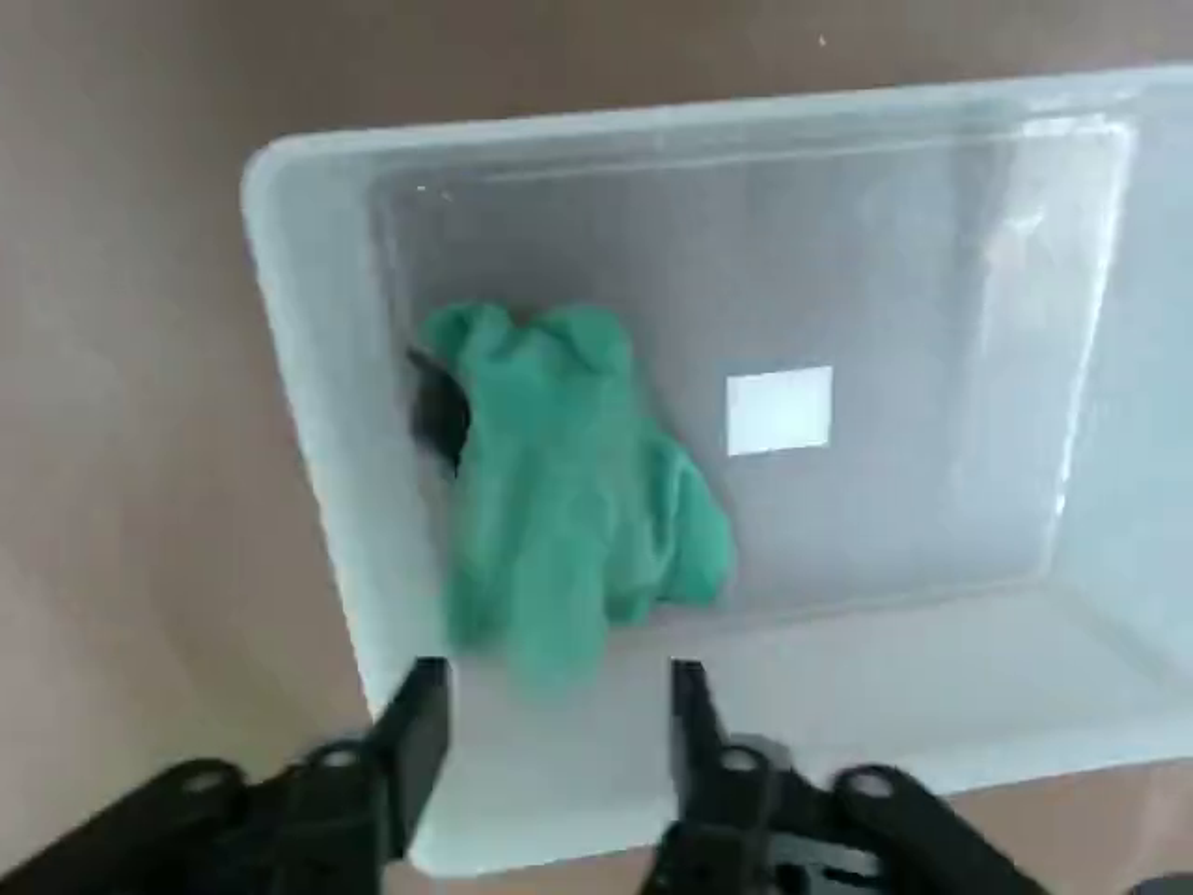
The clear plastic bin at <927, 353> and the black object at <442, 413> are 8.0 inches apart.
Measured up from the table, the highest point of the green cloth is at 2.4 inches.
